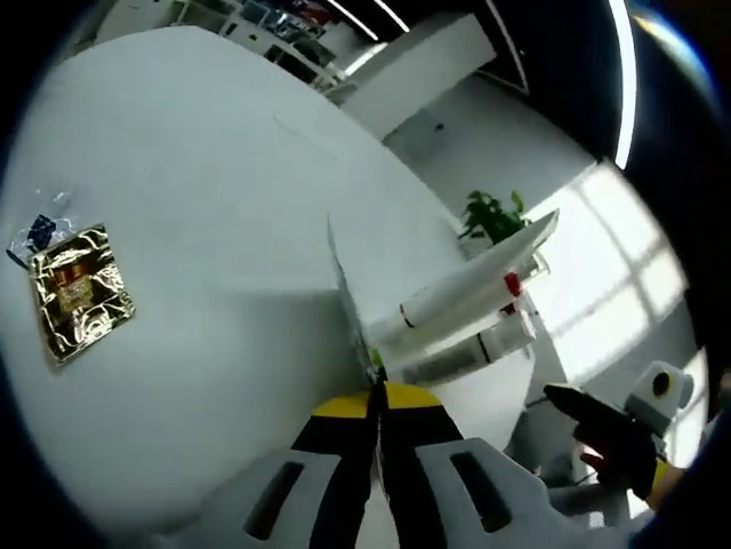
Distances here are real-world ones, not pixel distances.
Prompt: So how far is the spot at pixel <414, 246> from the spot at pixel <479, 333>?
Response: 298 millimetres

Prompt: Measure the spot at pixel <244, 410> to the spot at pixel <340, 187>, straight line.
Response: 328 millimetres

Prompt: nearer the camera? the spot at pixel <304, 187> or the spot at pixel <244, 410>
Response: the spot at pixel <244, 410>

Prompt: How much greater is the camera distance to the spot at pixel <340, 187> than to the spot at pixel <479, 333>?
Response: 179 millimetres

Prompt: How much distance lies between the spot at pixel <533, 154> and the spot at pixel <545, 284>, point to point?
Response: 1486 millimetres

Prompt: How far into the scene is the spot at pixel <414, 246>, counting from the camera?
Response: 458 millimetres

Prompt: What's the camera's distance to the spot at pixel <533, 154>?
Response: 2075 millimetres

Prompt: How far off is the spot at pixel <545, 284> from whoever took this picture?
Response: 1922 millimetres

